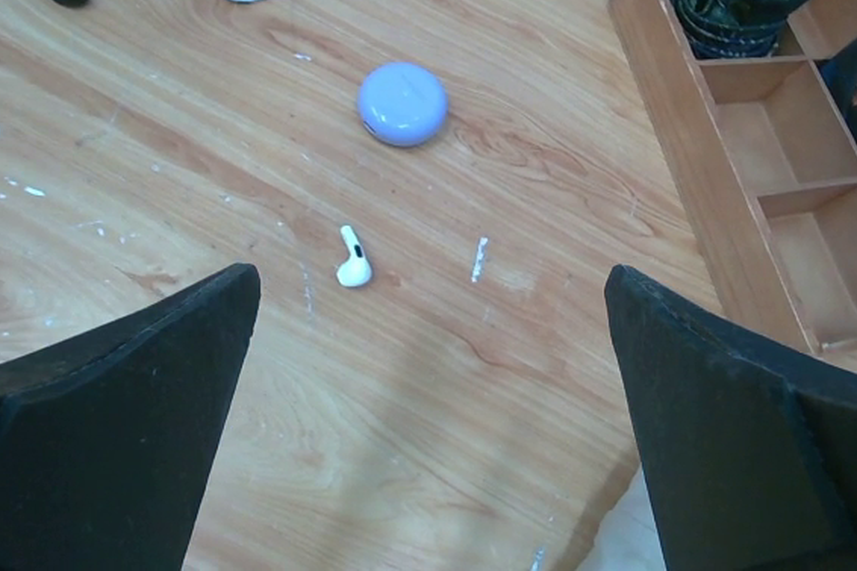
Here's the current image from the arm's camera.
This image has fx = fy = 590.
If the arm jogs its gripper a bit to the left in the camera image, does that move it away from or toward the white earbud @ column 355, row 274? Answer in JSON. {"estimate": "toward"}
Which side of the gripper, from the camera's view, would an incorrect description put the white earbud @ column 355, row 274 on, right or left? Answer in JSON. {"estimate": "right"}
